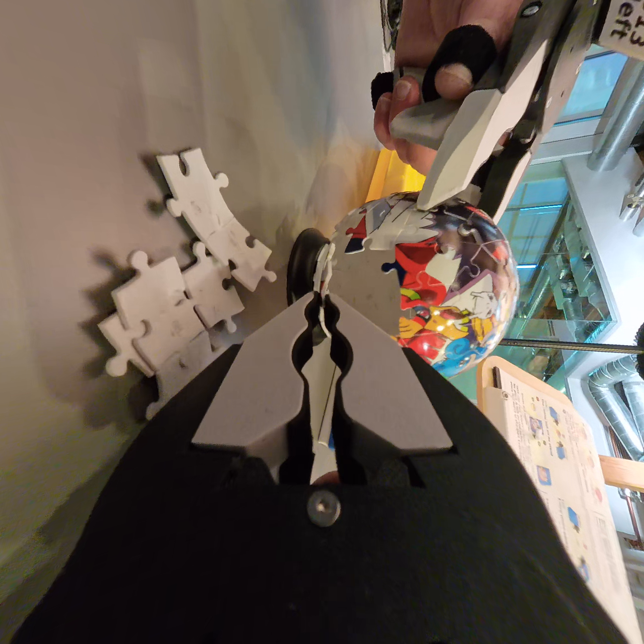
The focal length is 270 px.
**Question:** How much is the distance from pixel (x=514, y=38) to the ball at (x=452, y=289)?
1. 242 millimetres 2. 115 millimetres
**Answer:** 2. 115 millimetres

**Question:** what is distance of pixel (x=407, y=602) to the camera
1. 39 millimetres 2. 14 millimetres 3. 24 millimetres
**Answer:** 1. 39 millimetres

**Question:** Based on this photo, what's the distance between pixel (x=564, y=145) and pixel (x=578, y=272)?
1. 3312 millimetres 2. 1911 millimetres
**Answer:** 2. 1911 millimetres

**Question:** Give me the direct distance from pixel (x=638, y=560) to pixel (x=407, y=602).
1. 2185 millimetres 2. 4080 millimetres
**Answer:** 2. 4080 millimetres

